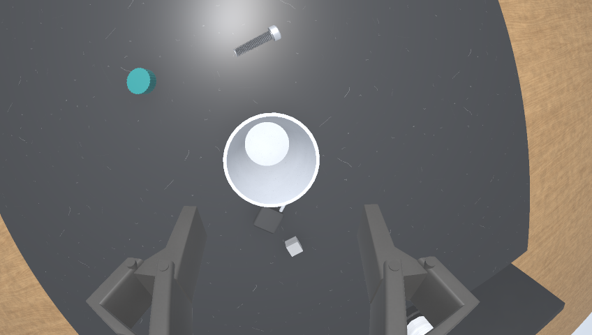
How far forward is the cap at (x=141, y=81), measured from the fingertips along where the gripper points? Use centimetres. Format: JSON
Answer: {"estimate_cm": 20.4}
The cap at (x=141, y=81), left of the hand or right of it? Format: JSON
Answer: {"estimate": "left"}
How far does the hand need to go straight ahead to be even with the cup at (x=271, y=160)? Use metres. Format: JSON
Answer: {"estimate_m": 0.194}
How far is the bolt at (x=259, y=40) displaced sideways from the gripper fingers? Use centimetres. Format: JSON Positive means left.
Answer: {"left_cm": 3.1}
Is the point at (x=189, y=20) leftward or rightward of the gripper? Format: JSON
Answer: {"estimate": "left"}
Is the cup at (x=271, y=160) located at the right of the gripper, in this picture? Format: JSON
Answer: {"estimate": false}
